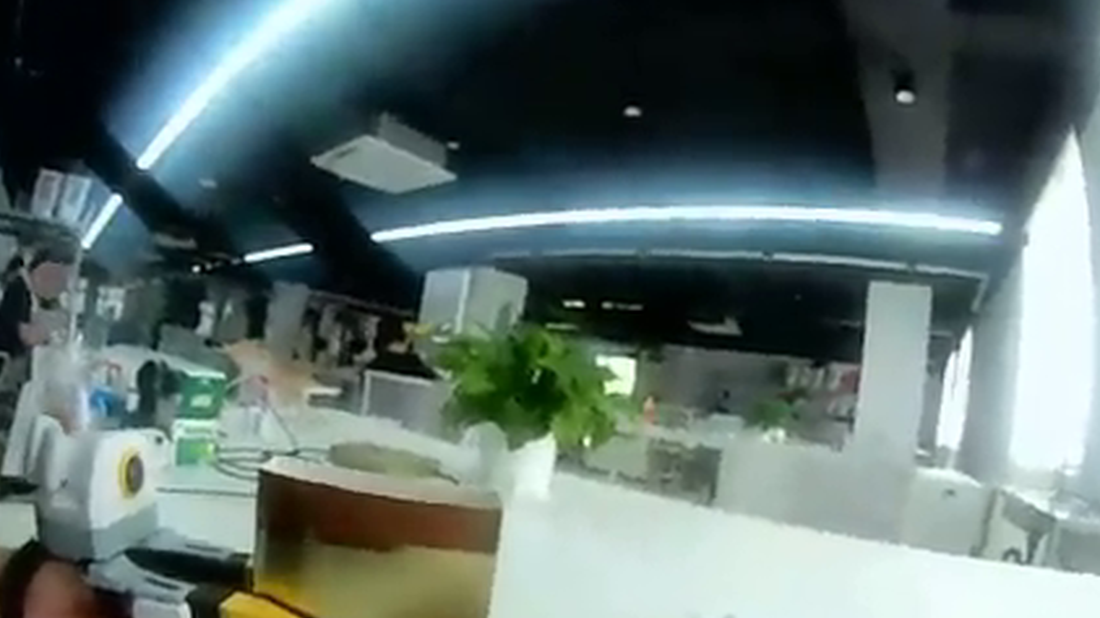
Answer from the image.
Q1. Before I do anything, I need to know how wide the green plant @ (x=527, y=382) is. In metres, please. Tell me briefly.
A1. The breadth of the green plant @ (x=527, y=382) is about 0.264 m.

